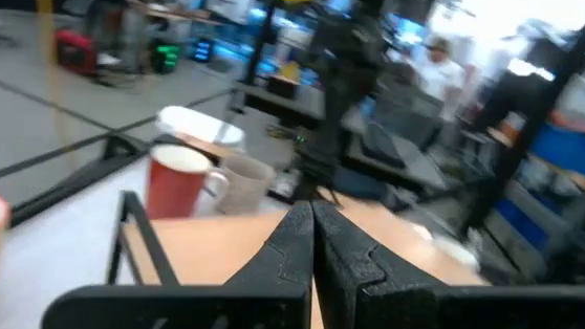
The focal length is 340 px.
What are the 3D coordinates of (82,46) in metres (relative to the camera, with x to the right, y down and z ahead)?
(-2.204, -1.237, 3.414)

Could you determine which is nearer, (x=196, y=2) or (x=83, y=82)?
(x=83, y=82)

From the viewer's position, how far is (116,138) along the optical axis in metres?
0.695

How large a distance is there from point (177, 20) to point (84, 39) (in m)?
1.701

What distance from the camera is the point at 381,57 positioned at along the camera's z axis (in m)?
0.462

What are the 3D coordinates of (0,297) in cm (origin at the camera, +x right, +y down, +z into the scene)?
(-31.6, 14.4, 35.2)

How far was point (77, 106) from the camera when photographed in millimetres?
2816

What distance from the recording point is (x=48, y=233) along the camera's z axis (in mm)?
452

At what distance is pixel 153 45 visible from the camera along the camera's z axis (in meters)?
4.470

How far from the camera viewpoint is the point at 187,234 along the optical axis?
0.328m

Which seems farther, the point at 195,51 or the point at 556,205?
the point at 195,51

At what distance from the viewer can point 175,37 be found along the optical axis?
15.785 ft

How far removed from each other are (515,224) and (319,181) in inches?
96.67

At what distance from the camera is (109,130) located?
2652 mm

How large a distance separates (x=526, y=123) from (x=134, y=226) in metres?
0.739

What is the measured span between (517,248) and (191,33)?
494.4 centimetres

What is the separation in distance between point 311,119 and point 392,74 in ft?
2.139

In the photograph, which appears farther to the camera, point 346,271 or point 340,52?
point 340,52

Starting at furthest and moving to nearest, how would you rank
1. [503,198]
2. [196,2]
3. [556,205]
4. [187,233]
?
[196,2], [556,205], [503,198], [187,233]

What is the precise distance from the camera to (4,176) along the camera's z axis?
1.751 metres

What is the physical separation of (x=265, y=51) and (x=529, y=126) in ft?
2.596

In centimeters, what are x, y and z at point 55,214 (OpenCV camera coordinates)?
(-35.4, 7.4, 48.8)

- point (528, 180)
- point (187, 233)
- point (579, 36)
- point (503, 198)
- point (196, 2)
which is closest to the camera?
point (187, 233)
